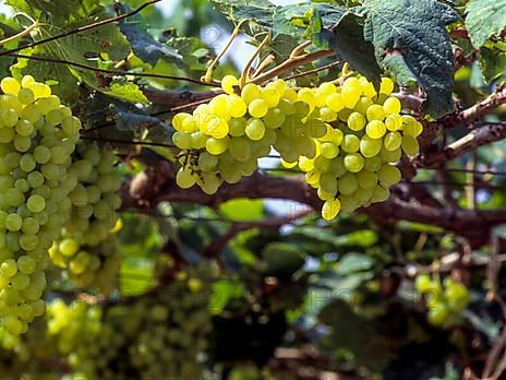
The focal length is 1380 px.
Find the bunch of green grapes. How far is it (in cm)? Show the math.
Pixel: (23, 198)
Endpoints: (10, 346), (34, 80)
Span in pixels = √((34 - 10)² + (346 - 80)²) = 267 px
Actual span ≈ 27.8 cm
Distance = focal length × actual span / span in pixels = 1380 × 27.8 / 267 = 143.7 cm
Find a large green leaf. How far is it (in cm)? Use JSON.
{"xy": [412, 37], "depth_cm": 134.0}
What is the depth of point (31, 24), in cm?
156.0
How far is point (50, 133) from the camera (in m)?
1.443
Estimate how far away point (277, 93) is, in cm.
130.9
